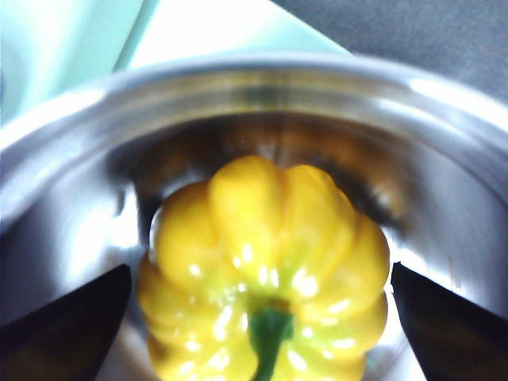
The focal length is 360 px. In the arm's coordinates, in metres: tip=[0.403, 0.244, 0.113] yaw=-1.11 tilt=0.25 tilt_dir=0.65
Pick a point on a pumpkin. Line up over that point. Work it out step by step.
Pumpkin: at (265, 306)
Where the gripper would land: (263, 275)
Error right in the picture ~ 0.001 m
Error up in the picture ~ 0.002 m
Picture right, in the arm's axes = (cos(yaw), sin(yaw)) = (cos(-1.11), sin(-1.11)) = (0.445, -0.896)
Picture up, in the arm's axes = (-sin(yaw), cos(yaw)) = (0.896, 0.445)
Move = error right * picture right + error up * picture up = 0.001 * (0.445, -0.896) + 0.002 * (0.896, 0.445) = (0.002, 0.000) m
Goal = tip + move = (0.403, 0.244) + (0.002, 0.000) = (0.405, 0.244) m
Distance to move = sqrt(0.002**2 + 0.000**2) = 0.002 m
Already lined up (within 0.02 m)? 0.002 < 0.02, so yes
